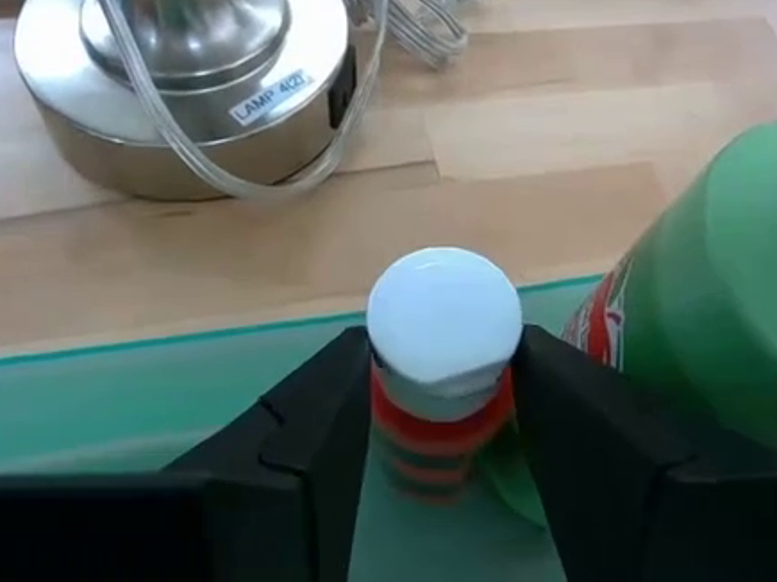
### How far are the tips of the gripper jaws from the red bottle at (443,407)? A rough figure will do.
1 centimeter

